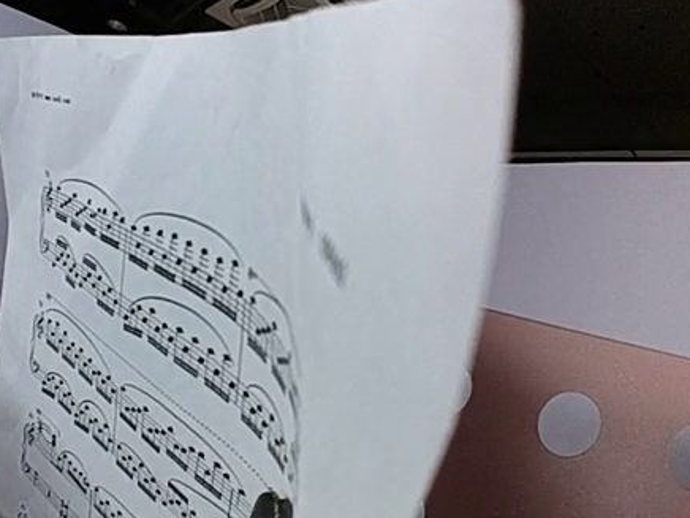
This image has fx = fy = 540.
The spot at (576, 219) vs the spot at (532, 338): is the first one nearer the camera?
no
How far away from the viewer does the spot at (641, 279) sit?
20.3 inches
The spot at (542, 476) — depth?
6.1 inches
